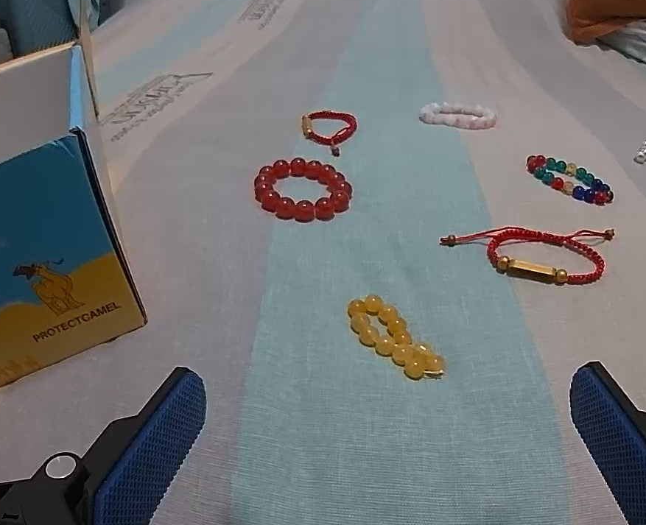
Give me the range from the camera to point x=408, y=330. Measure in m. Reply in plain English.
Measured from the camera, point x=408, y=330 is 0.232 meters away.

Is point x=493, y=108 or is point x=368, y=236 the farther one from the camera? Reply in plain English.
Between point x=493, y=108 and point x=368, y=236, the greater distance from the camera belongs to point x=493, y=108.

checking depth order, point x=414, y=380 or point x=390, y=518 nearer the camera? Reply in plain English.
Out of point x=414, y=380 and point x=390, y=518, closest to the camera is point x=390, y=518.

